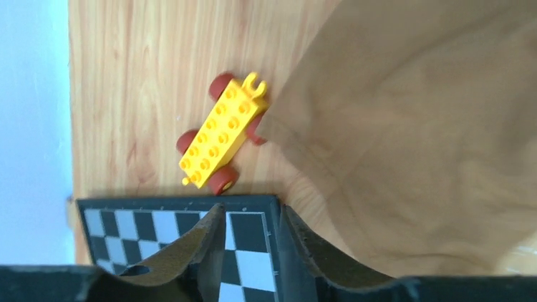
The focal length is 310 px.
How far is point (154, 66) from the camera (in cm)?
31.3
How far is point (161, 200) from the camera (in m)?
0.319
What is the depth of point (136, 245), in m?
0.363
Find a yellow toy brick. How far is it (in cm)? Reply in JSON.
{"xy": [208, 146], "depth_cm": 25.8}
